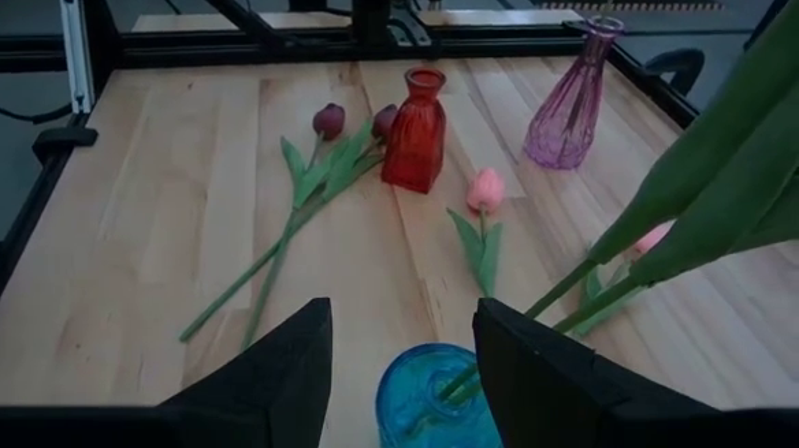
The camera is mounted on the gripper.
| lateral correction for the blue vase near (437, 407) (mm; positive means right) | +24 |
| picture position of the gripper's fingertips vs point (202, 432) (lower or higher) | higher |
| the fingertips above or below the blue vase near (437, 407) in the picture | above |
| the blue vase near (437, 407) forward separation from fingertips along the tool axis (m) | 0.076 |
